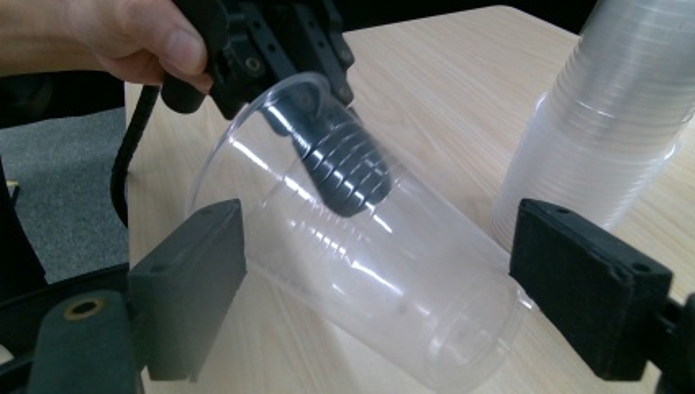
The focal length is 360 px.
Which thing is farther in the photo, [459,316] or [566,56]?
[566,56]

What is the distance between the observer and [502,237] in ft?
0.819

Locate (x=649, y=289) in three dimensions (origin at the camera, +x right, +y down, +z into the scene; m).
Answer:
(0.055, 0.017, 0.064)

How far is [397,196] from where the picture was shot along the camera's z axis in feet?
0.394

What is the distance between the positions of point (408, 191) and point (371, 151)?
0.064 ft

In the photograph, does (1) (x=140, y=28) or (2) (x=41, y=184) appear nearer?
(1) (x=140, y=28)

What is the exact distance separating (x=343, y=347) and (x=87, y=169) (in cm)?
180.3

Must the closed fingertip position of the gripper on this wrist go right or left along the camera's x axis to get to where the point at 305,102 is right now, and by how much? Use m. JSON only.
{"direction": "left", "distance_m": 0.023}

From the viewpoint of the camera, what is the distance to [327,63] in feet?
0.517

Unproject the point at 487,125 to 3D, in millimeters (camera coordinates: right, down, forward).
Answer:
(140, -70, 353)

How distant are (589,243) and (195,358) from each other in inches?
3.30

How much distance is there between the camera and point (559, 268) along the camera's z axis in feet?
0.265

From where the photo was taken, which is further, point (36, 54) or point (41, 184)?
point (41, 184)

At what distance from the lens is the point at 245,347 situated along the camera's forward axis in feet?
0.662

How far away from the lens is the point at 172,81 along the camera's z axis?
0.656ft

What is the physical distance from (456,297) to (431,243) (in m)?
0.020

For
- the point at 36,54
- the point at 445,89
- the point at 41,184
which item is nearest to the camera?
the point at 36,54

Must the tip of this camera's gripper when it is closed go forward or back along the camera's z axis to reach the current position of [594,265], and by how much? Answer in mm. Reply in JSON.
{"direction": "back", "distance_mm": 41}

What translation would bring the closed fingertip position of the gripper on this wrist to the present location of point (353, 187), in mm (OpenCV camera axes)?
(-7, -9, 6)

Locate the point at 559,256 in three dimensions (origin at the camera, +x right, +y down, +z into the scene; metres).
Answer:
(0.049, 0.014, 0.081)

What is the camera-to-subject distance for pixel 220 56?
134 millimetres

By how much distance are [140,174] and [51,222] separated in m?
1.430

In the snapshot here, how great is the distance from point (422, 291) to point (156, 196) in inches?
9.91

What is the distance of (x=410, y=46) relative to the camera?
491 millimetres

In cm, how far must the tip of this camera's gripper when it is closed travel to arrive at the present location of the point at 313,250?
2.3

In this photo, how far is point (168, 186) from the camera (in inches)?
11.80

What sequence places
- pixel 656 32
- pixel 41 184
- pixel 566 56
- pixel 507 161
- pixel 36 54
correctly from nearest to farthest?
pixel 656 32, pixel 36 54, pixel 507 161, pixel 566 56, pixel 41 184
